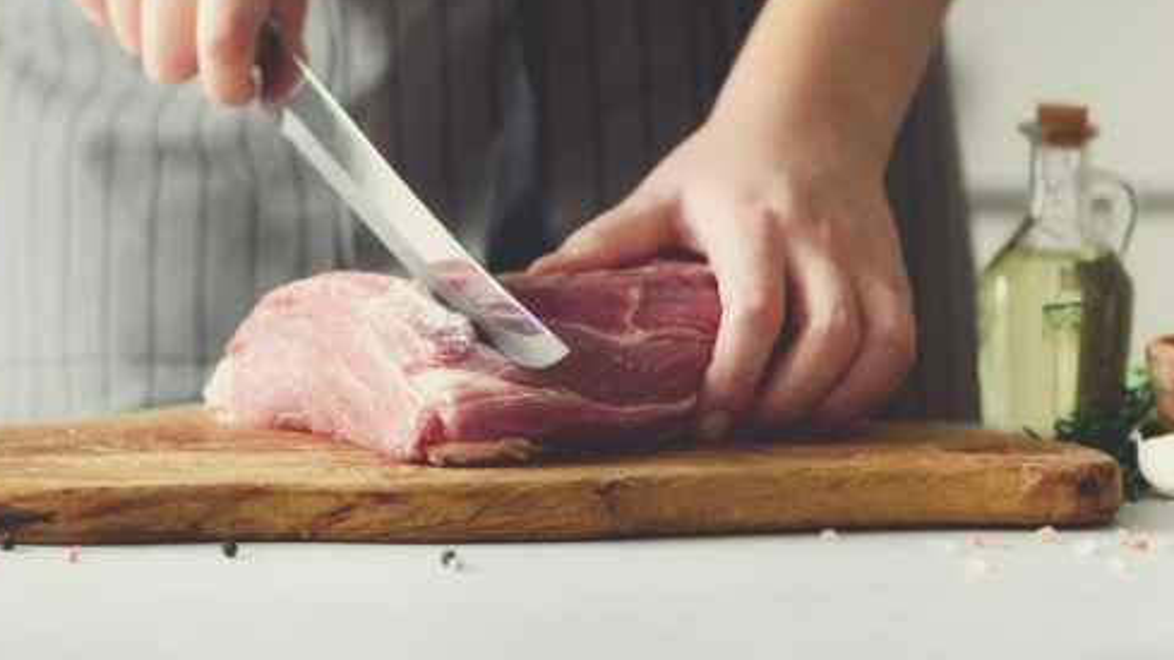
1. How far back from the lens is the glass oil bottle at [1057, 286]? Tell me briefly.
The camera is 1.4 meters from the glass oil bottle at [1057, 286].
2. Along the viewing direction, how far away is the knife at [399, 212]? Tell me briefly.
That's 1.3 meters.
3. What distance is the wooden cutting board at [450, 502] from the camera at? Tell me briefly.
Close to 1.2 meters.
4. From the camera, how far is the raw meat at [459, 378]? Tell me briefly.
Roughly 1.3 meters from the viewpoint.
